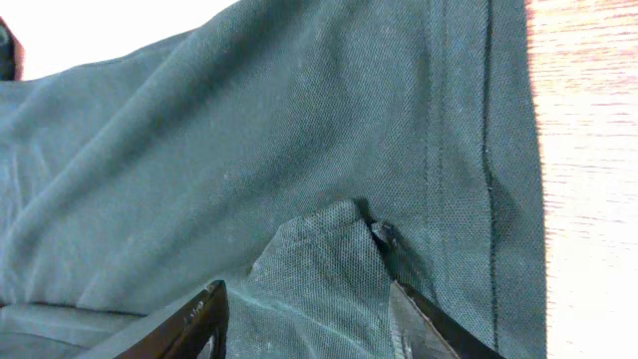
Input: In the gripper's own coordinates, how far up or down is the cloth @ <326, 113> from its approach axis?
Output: up: 0.04 meters
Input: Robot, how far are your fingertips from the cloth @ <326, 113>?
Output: 0.08 meters
